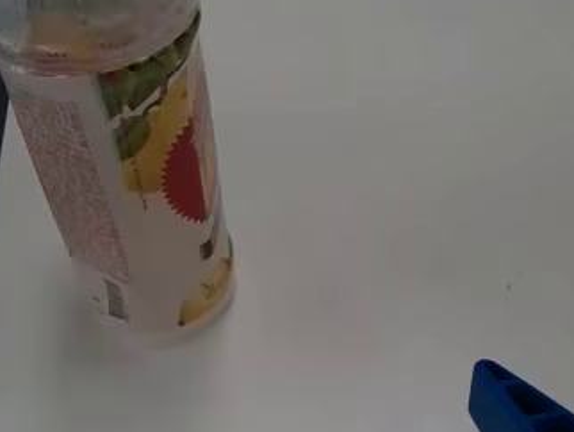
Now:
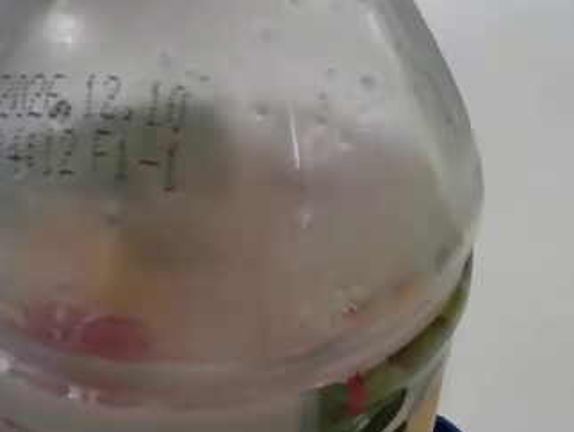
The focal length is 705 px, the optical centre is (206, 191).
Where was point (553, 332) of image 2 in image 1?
[389, 115]
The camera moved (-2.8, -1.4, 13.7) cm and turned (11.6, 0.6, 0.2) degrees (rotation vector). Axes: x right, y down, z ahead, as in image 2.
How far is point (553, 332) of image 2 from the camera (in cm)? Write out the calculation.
In image 1: (389, 115)
Lens distortion: small
Corrected for the turn = (389, 115) rotated by (-11.6, -0.6, -0.2) degrees = (381, 258)
Disparity in x = 381 - 553 = -172 px
Pixels from centre = 381 - 206 = 175 px
Depth = (focal length * move right - pixels from centre * move ahead) / disparity = (705 * (-2.8) - 175 * 13.7) / (-172) = (-1974 - 2397.5) / (-172) = -4371.5 / (-172) = 25.4 cm
